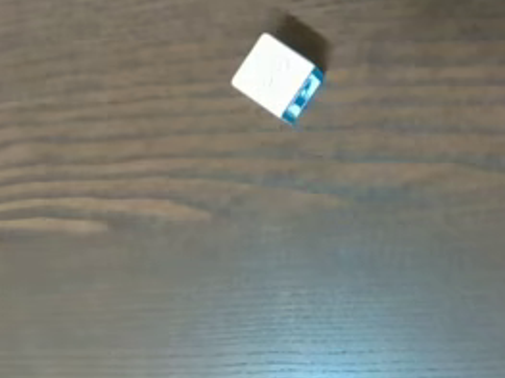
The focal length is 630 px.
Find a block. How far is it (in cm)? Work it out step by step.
Pixel: (277, 77)
Endpoints: (246, 57), (310, 99)
Apparent span = √((310 − 246)² + (99 − 57)²) = 77 px
Real span ≈ 3.7 cm
Distance from the camera = focal length × real span / apparent span = 630 × 3.7 / 77 = 30.3 cm
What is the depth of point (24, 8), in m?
0.36
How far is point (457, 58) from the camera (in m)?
0.31
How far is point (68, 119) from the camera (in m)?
0.35
